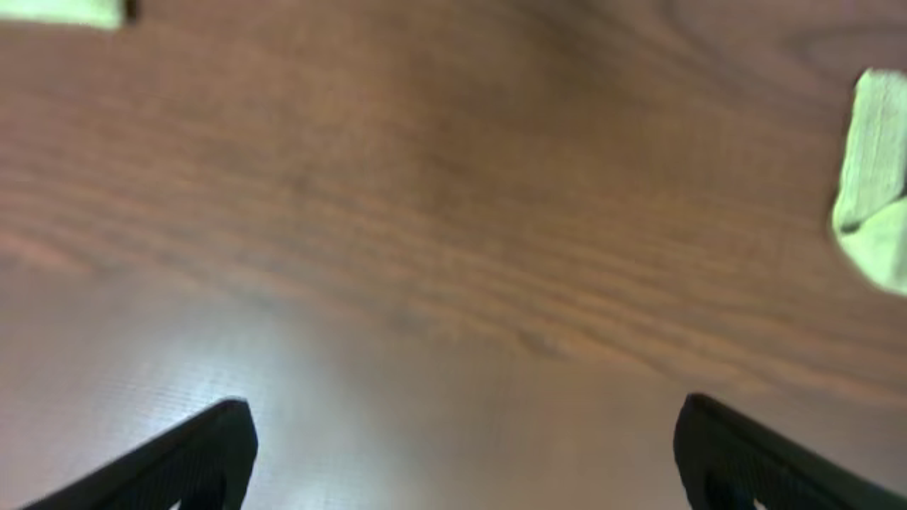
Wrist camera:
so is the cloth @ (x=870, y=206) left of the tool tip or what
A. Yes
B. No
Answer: B. No
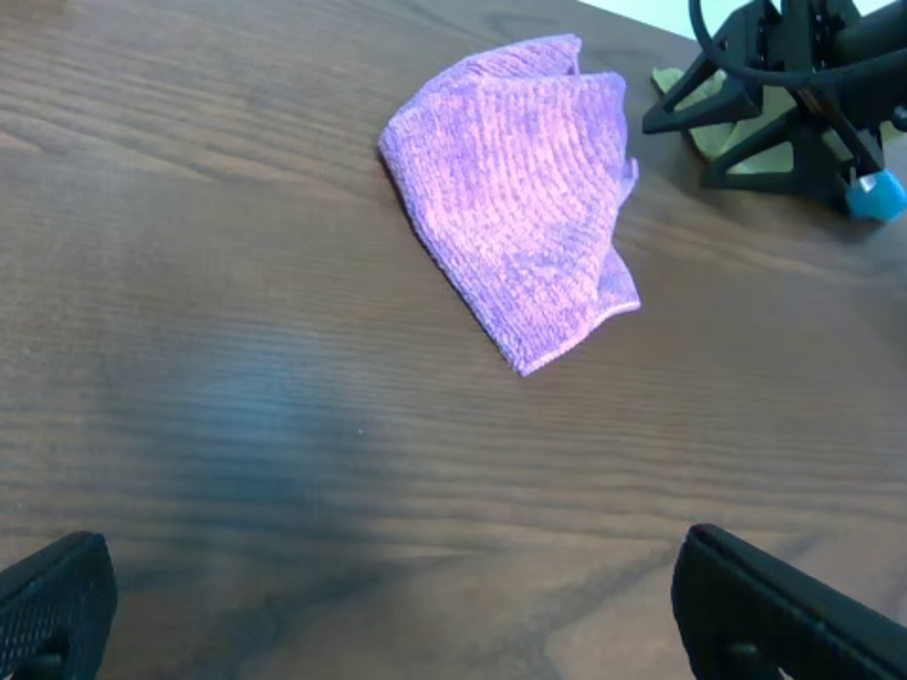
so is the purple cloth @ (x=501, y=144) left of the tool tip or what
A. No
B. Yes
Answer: A. No
